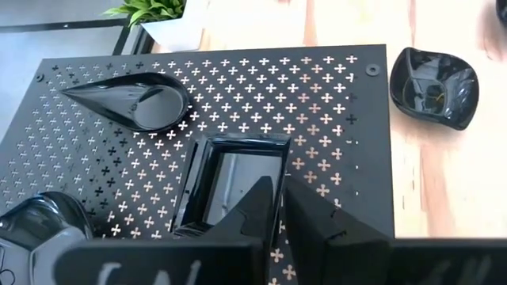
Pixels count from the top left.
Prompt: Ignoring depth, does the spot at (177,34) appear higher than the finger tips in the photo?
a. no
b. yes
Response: b

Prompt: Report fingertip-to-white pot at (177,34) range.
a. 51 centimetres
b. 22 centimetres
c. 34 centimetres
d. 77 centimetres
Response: c

